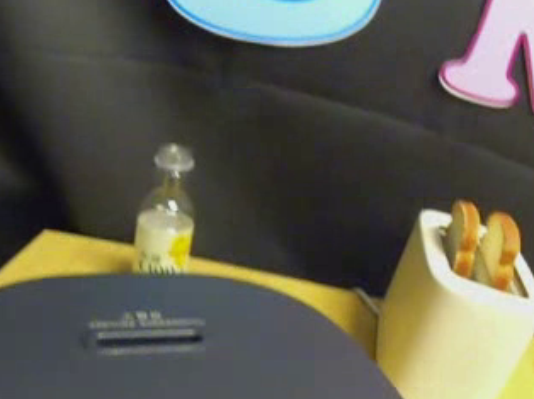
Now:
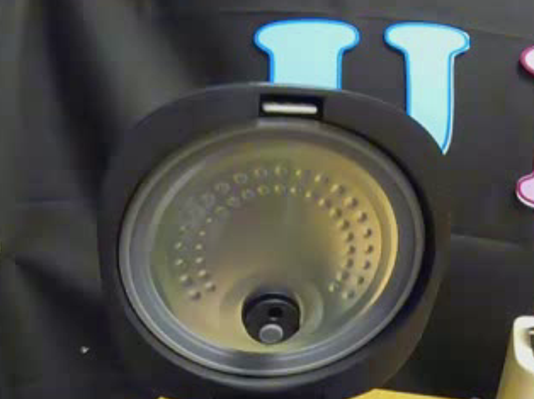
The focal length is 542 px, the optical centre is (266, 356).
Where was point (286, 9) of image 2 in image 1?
out of view
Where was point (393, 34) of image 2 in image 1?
out of view
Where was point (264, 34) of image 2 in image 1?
out of view
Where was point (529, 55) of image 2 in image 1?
out of view
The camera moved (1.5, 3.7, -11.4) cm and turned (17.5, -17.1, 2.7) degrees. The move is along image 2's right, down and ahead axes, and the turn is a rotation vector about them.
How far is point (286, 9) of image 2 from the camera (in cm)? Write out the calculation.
In image 1: out of view, so can't triangulate
Estimated depth ≈ 69.8 cm
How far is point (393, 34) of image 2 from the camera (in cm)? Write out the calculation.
In image 1: out of view, so can't triangulate
Estimated depth ≈ 67.5 cm
